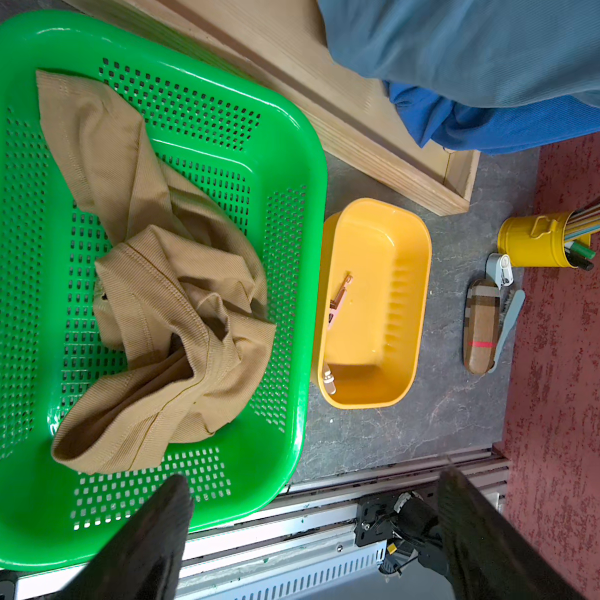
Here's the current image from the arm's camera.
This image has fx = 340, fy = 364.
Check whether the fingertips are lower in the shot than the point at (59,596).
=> no
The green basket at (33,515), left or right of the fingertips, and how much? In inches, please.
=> left by 8.6 in
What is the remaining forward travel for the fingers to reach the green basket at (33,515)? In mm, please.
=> 99 mm
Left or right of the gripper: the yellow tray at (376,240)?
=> right
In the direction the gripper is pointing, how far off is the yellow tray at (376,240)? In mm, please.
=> 421 mm
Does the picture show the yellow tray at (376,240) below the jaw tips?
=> no
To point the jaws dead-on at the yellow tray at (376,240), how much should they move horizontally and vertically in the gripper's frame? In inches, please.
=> right by 3.6 in; down by 2.7 in
